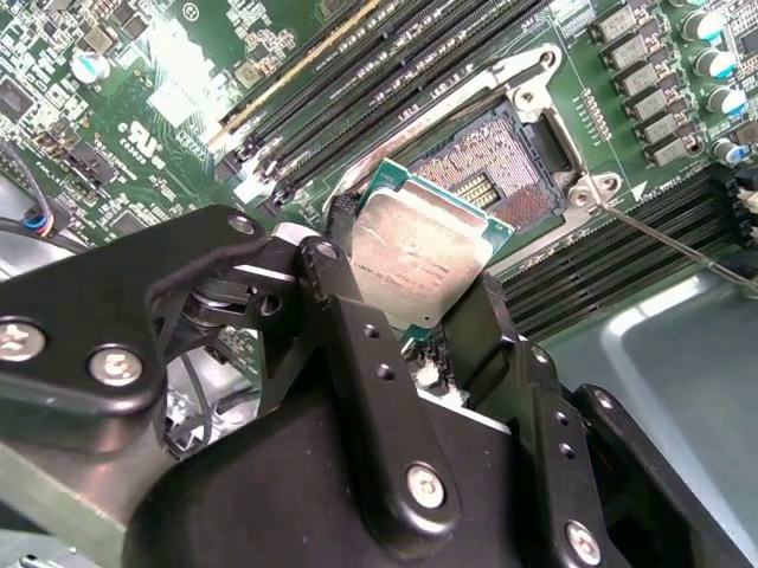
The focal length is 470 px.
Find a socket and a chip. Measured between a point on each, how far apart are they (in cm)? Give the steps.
Socket: at (503, 160), depth ≈ 17.6 cm
Chip: at (421, 249), depth ≈ 14.2 cm
Gap across the image ≈ 5.0 cm
Depth gap = 17.6 - 14.2 = 3.4 cm
Distance = √(gap across the image² + depth gap²) = √(5.0² + 3.4²) = 6.0 cm
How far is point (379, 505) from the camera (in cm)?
6.0
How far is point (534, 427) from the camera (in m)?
0.090
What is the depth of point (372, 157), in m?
0.176
